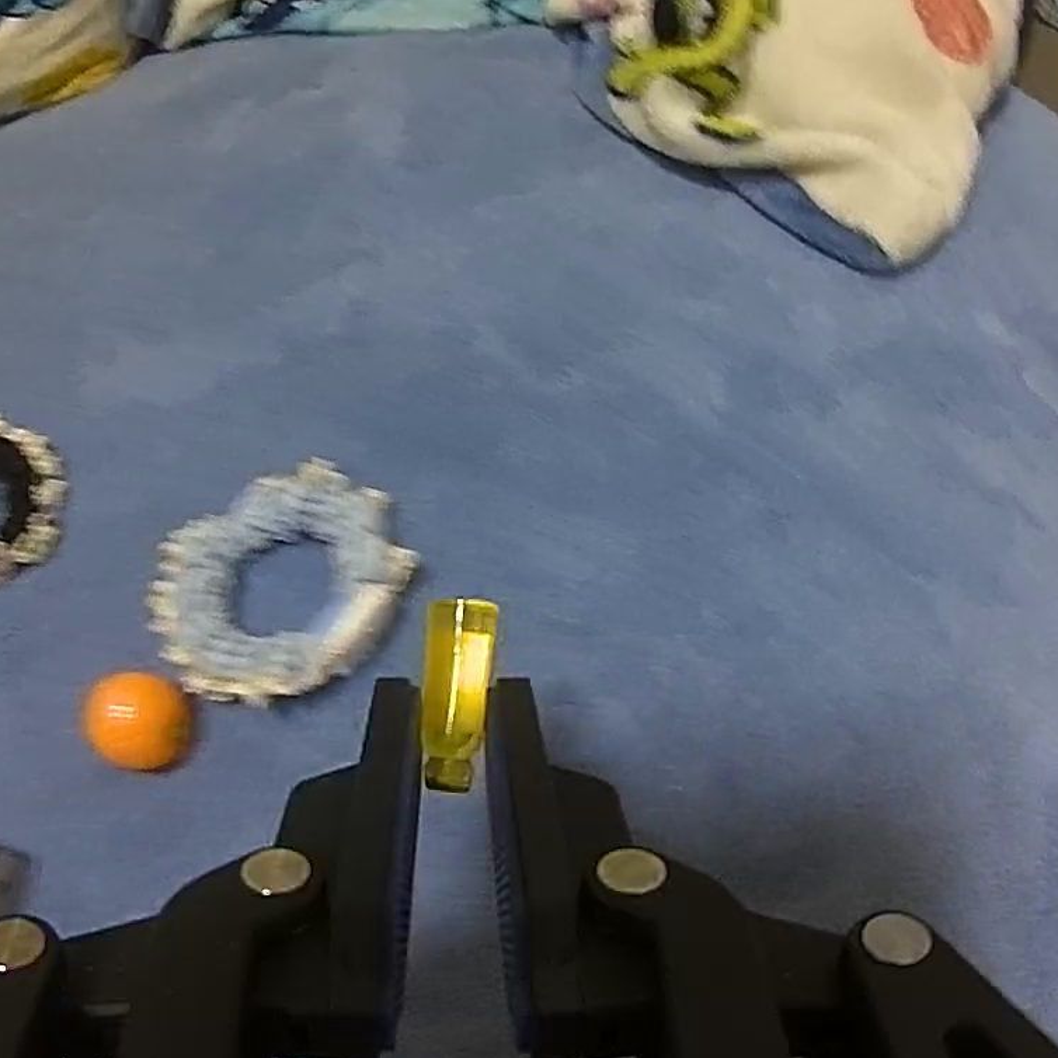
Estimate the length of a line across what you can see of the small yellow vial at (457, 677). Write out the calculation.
Physical size ≈ 2.8 cm
Opposite edges: (447, 791), (464, 600)
Size in pixels = √((464 - 447)² + (791 - 600)²) = 192 px
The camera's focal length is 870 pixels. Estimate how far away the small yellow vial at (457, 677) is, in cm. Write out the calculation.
Distance = focal length × physical size / size in pixels = 870 × 2.8 / 192 = 12.7 cm
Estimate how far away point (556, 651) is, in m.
0.20
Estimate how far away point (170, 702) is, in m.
0.19
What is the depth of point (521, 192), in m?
0.33
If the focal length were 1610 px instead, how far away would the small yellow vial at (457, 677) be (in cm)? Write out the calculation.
Distance = focal length × physical size / size in pixels = 1610 × 2.8 / 192 = 23.5 cm
